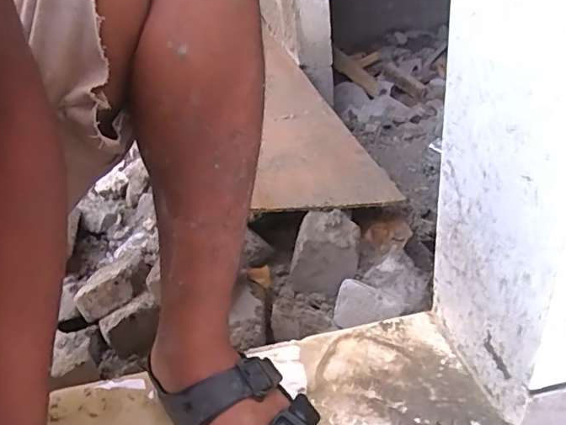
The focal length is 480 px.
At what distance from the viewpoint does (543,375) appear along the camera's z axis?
1.207ft

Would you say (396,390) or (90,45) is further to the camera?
(396,390)

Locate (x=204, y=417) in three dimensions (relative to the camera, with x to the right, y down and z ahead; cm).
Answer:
(-6.3, 16.4, 38.9)

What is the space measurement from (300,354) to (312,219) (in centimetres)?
20.9

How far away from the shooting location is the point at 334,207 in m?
0.698

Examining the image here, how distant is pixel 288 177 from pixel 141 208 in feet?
0.862

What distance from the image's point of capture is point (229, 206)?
1.292 ft

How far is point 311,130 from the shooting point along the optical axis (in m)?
0.977

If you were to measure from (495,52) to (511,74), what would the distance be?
0.071 ft

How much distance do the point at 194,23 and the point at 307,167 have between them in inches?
20.22

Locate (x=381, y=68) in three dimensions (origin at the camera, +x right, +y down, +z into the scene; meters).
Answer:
(0.467, -0.682, 2.293)

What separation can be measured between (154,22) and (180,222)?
15.5 centimetres

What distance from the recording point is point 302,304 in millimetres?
636

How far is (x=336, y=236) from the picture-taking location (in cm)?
63.6

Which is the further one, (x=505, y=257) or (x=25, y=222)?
(x=505, y=257)

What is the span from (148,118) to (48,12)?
0.307 feet

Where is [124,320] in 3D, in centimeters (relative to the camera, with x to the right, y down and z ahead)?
(-20.0, 13.5, 60.6)

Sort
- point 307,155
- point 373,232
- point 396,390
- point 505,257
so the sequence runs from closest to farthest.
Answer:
point 505,257, point 396,390, point 373,232, point 307,155

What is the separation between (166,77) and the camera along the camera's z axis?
0.331 meters

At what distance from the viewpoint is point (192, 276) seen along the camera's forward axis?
0.409 m

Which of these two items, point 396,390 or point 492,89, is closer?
point 492,89

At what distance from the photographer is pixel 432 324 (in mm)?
530

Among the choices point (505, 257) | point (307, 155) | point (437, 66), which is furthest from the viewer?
point (437, 66)
